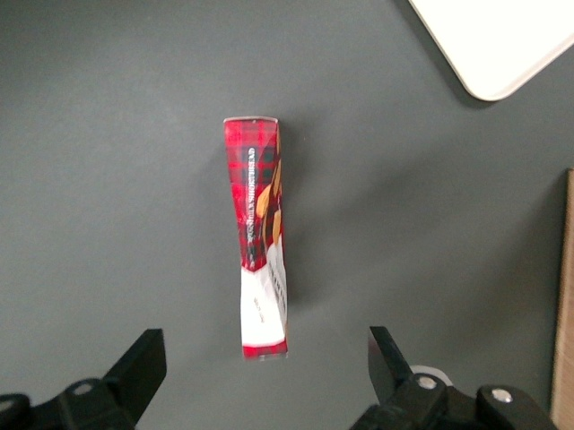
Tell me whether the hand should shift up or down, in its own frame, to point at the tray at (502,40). Up.
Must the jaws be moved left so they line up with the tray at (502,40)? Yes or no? No.
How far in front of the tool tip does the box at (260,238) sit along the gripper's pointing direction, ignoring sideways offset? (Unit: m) 0.124 m.
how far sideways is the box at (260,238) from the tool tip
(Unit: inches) Left 0.4 in.
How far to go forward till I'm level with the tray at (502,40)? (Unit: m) 0.219 m.
